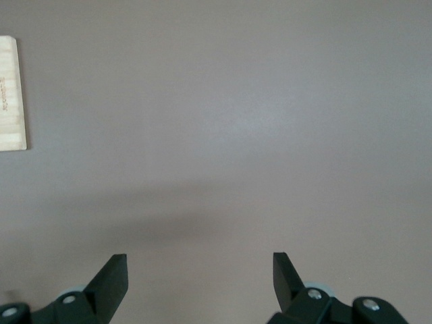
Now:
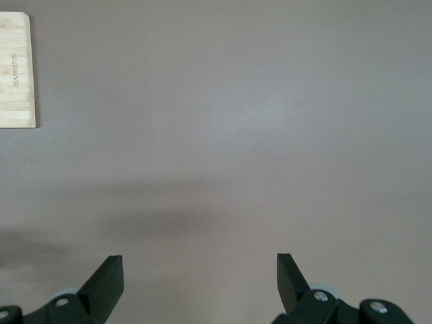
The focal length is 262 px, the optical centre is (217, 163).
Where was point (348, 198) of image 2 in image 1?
[347, 205]
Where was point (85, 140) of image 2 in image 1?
[77, 160]
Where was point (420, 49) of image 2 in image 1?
[410, 50]
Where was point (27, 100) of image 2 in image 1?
[17, 122]
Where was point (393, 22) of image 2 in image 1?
[381, 25]
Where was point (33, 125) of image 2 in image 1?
[24, 148]
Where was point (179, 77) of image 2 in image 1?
[169, 92]
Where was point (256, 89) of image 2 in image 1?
[247, 99]
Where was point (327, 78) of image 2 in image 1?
[317, 84]
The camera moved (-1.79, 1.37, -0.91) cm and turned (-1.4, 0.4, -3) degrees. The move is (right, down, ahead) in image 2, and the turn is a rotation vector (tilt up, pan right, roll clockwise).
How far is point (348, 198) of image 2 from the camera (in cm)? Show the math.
In image 1: (347, 205)
Lens distortion: small
With the camera's turn undone = (347, 205) rotated by (1.4, -0.4, 3) degrees = (342, 205)
Parallax in y = 205 - 198 = 7 px, too small to triangulate
Estimated depth ≈ 59.6 cm
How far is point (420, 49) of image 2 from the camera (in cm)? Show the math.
In image 1: (410, 50)
Lens distortion: small
With the camera's turn undone = (410, 50) rotated by (1.4, -0.4, 3) degrees = (415, 53)
Parallax in x = 415 - 420 = -5 px, too small to triangulate
Estimated depth ≈ 57.0 cm
